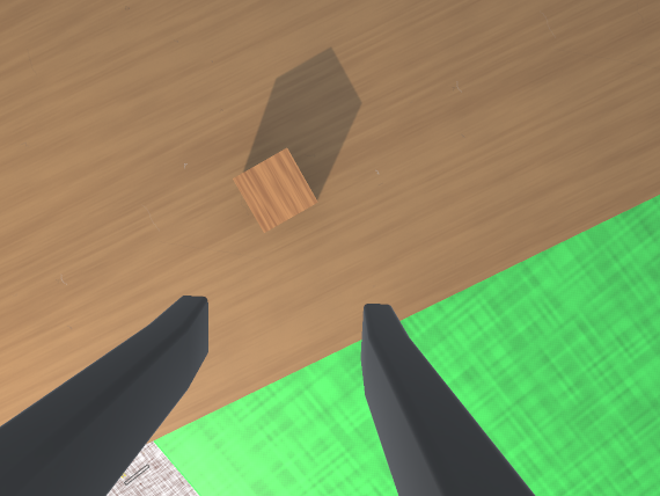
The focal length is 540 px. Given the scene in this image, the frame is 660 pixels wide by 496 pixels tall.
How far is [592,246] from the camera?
34.3 cm

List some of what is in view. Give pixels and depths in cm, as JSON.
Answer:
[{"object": "cube", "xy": [275, 190], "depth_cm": 29.4}]

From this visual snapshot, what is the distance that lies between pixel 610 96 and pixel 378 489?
0.28m

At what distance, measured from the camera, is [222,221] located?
12.90 inches

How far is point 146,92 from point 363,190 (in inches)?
5.59

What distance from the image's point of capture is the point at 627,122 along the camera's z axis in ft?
1.10

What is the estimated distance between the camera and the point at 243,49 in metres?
0.32

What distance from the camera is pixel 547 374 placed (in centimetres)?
34.9

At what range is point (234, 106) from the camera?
0.32 m

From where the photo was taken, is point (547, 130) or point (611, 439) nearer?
point (547, 130)

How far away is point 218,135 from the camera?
0.32 meters

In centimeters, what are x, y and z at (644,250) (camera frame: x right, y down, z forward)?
(19.8, 0.2, 34.5)

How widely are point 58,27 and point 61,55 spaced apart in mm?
16

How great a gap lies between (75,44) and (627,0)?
1.085 ft

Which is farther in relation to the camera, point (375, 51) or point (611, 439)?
point (611, 439)

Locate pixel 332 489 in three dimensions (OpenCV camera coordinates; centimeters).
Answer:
(0.2, 15.4, 34.9)

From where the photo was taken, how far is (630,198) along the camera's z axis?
0.34 meters
